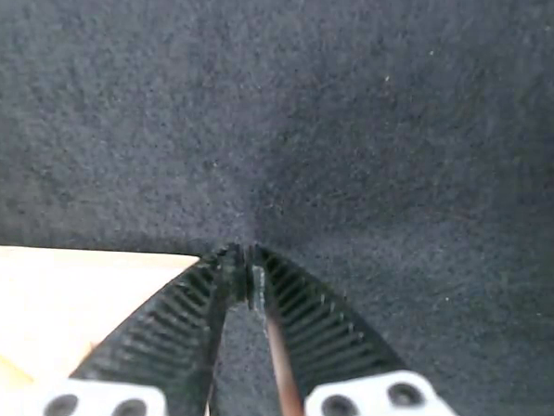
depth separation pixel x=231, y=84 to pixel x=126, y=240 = 2.2 cm
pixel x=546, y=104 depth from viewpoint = 11.1 cm
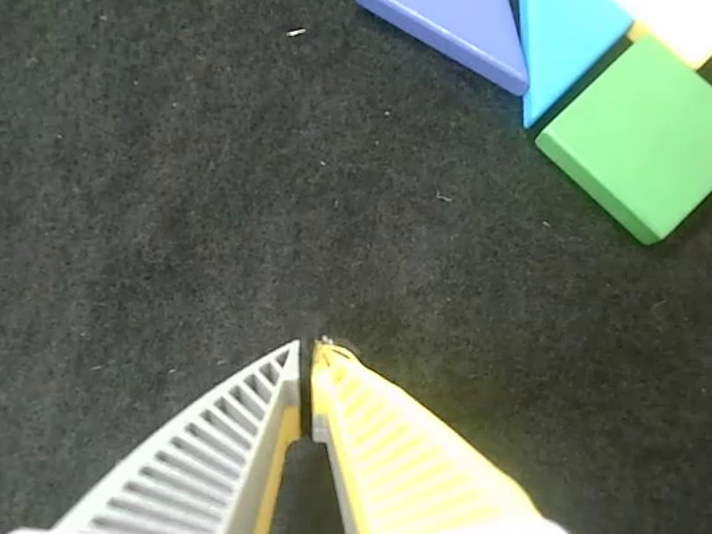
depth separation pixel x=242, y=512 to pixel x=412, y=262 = 5.6 cm
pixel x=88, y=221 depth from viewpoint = 14.5 cm
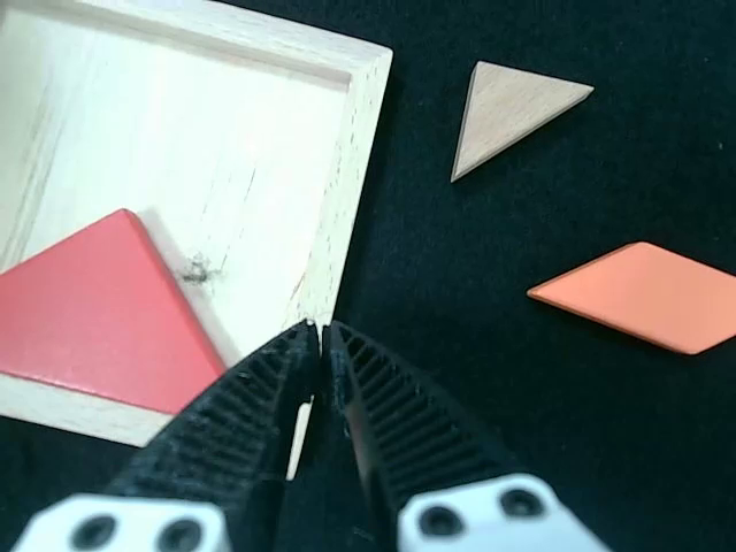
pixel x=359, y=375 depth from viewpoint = 11.1 cm
